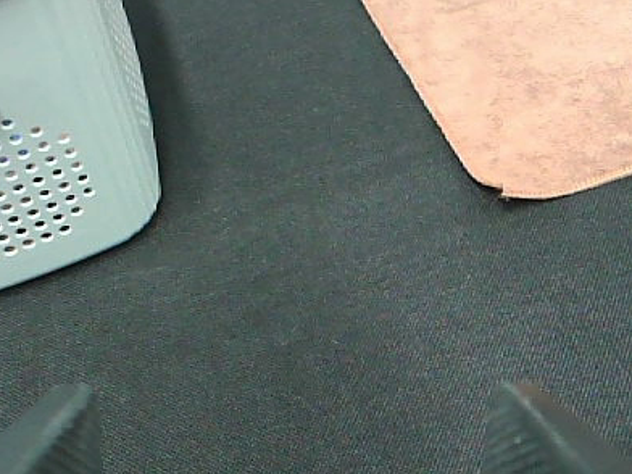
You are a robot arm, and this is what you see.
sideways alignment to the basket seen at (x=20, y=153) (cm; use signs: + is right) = -12.6
